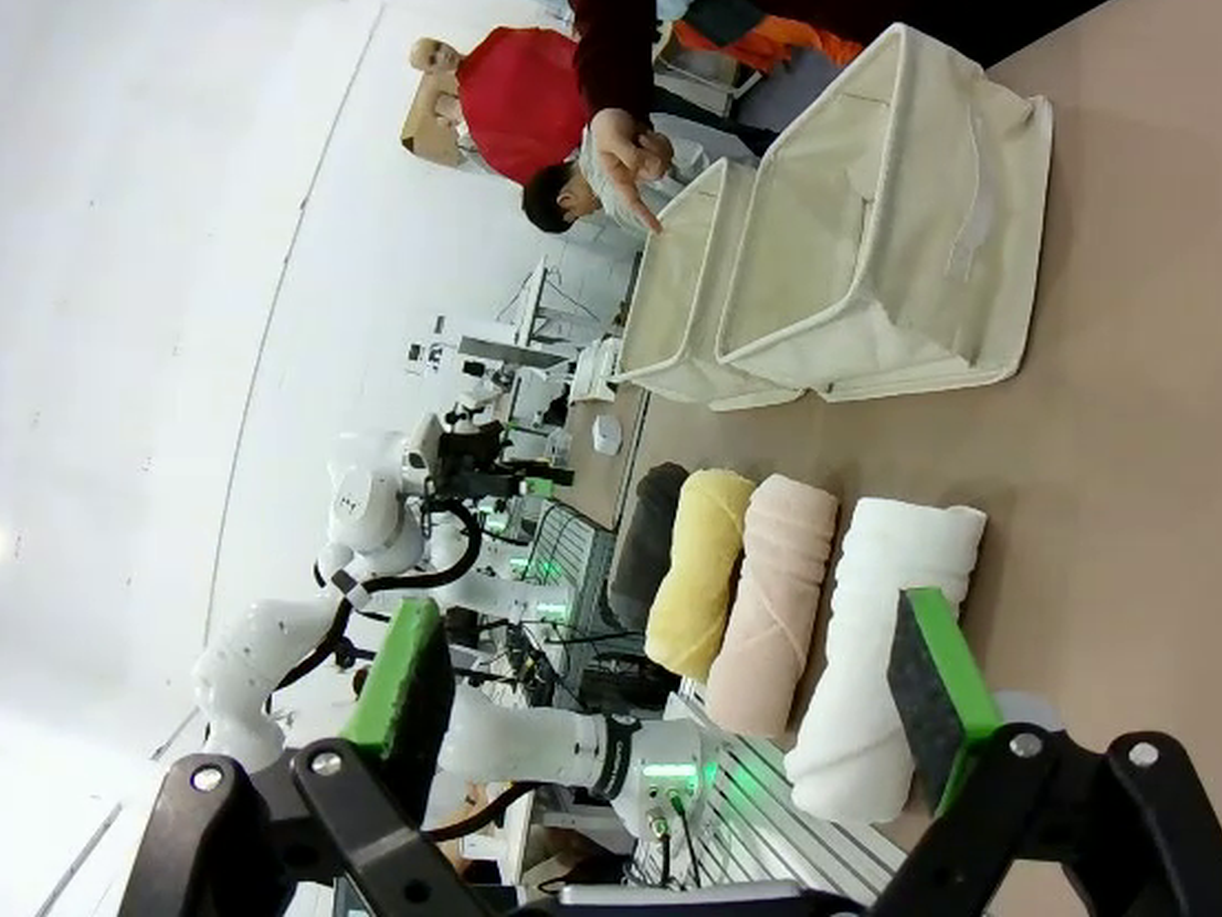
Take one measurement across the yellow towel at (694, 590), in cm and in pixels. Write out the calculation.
True span ~ 21.2 cm
Edge pixels: (674, 672), (724, 472)
Span in pixels = sqrt((724 - 674)**2 + (672 - 472)**2) = 206 px
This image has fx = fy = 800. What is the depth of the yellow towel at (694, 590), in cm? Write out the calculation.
Depth = focal length * true span / span in pixels = 800 * 21.2 / 206 = 82.3 cm
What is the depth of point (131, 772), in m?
3.302
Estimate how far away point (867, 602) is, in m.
0.488
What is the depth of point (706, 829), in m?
1.021
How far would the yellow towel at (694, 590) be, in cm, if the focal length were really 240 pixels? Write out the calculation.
Depth = focal length * true span / span in pixels = 240 * 21.2 / 206 = 24.7 cm
